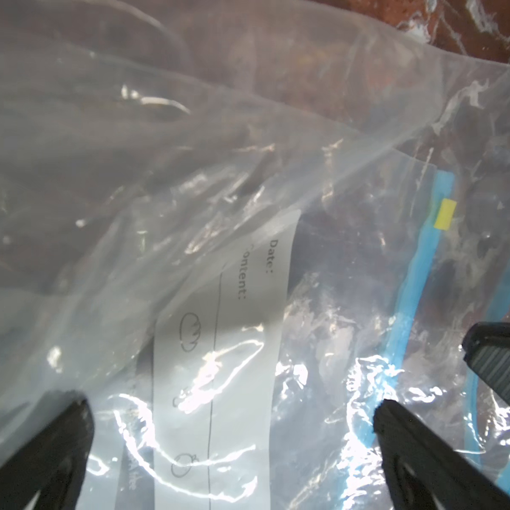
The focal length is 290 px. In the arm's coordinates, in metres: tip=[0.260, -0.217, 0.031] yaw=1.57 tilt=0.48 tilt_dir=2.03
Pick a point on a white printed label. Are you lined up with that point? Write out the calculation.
White printed label: pixel (216, 346)
Where the gripper would land: (211, 375)
Error right in the image ≈ 0.003 m
Error up in the image ≈ 0.012 m
Image right, in the arm's axes = (cos(yaw), sin(yaw)) = (cos(1.57), sin(1.57)) = (0.001, 1.000)
Image up, in the arm's axes = (-sin(yaw), cos(yaw)) = (-1.000, 0.001)
Move = error right · image right + error up · image up = 0.003 · (0.001, 1.000) + 0.012 · (-1.000, 0.001) = (-0.012, 0.003) m
New position = tip + move = (0.260, -0.217) + (-0.012, 0.003) = (0.248, -0.214) m
Distance to move = √((-0.012)² + 0.003²) = 0.012 m
Lined up (within 0.02 m)? 0.012 < 0.02, so yes
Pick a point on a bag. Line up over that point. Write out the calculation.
Bag: pixel (202, 213)
Where the gripper would land: (211, 375)
Error right in the image ≈ -0.002 m
Error up in the image ≈ 0.061 m
Image right, in the arm's axes = (cos(yaw), sin(yaw)) = (cos(1.57), sin(1.57)) = (0.001, 1.000)
Image up, in the arm's axes = (-sin(yaw), cos(yaw)) = (-1.000, 0.001)
Move = error right · image right + error up · image up = -0.002 · (0.001, 1.000) + 0.061 · (-1.000, 0.001) = (-0.061, -0.002) m
New position = tip + move = (0.260, -0.217) + (-0.061, -0.002) = (0.199, -0.219) m
Distance to move = √((-0.061)² + (-0.002)²) = 0.061 m
Lined up before the move (within 0.02 m)? 0.061 ≥ 0.02, so no
